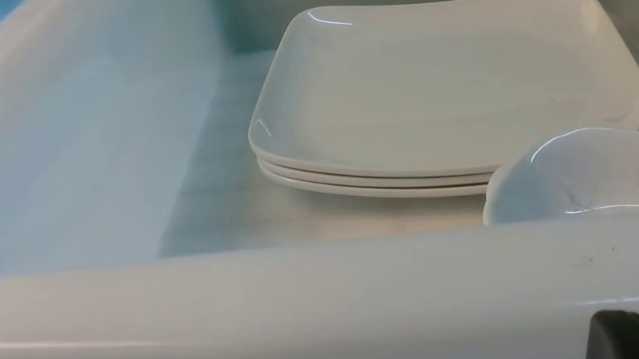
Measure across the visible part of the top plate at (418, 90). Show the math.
Actual size ≈ 24.1 cm
Opposite edges: (256, 104), (638, 67)
Size in the image = √((638 - 256)² + (104 - 67)²) = 384 px
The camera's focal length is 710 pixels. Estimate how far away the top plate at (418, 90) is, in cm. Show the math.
Distance = focal length × actual size / size in the image = 710 × 24.1 / 384 = 44.6 cm
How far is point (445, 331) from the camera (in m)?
0.137
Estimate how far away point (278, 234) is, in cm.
39.3
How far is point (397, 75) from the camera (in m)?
0.498
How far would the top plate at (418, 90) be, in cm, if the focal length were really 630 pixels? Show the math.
Distance = focal length × actual size / size in the image = 630 × 24.1 / 384 = 39.5 cm
